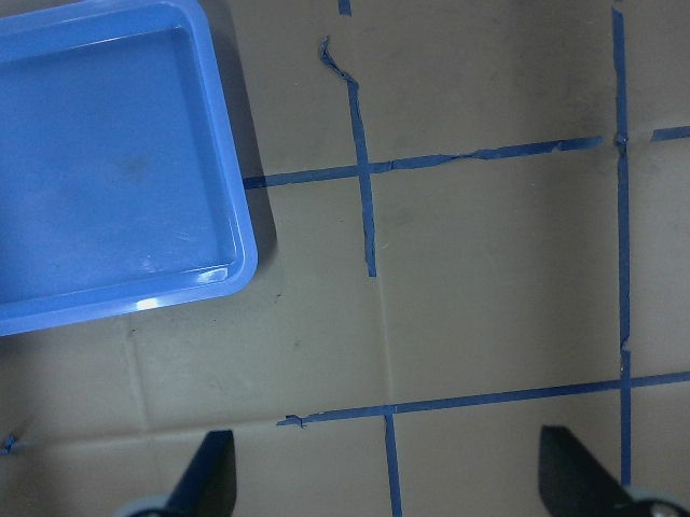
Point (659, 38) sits 441mm from the camera.
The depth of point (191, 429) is 505mm.
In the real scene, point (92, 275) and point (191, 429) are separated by 182mm, point to point.
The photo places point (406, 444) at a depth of 508mm.
